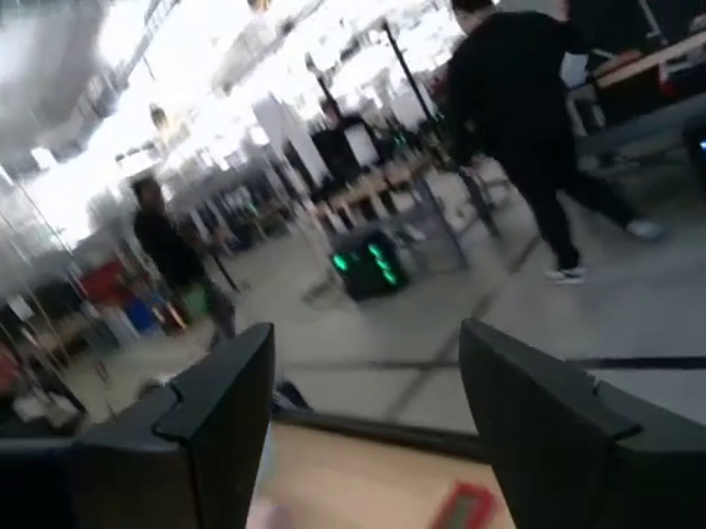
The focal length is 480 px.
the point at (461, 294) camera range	311 centimeters.
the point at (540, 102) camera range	223 centimeters.
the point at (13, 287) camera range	397 centimeters.
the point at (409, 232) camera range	402 centimeters.
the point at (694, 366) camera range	161 centimeters.
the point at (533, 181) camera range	239 centimeters.
